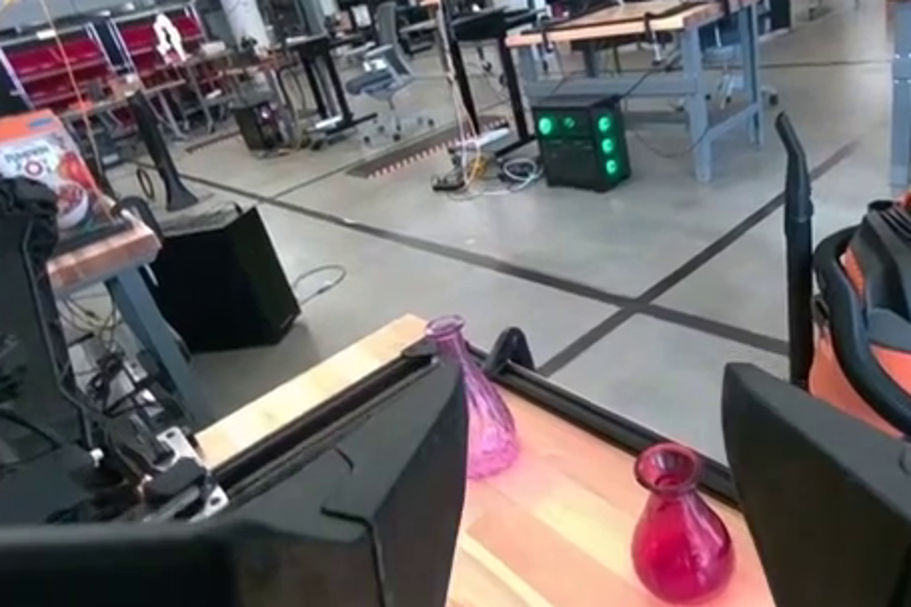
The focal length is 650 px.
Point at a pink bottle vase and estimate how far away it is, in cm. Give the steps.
Pixel: (683, 555)
Edges: (643, 452), (700, 602)
Apparent span = sqrt((700 - 643)^2 + (602 - 452)^2) = 160 px
Real span: about 10.7 cm
Distance from the camera = focal length * real span / apparent span = 650 * 10.7 / 160 = 43.5 cm
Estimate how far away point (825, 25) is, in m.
5.741
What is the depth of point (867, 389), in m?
1.130
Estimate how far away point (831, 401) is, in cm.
140.7
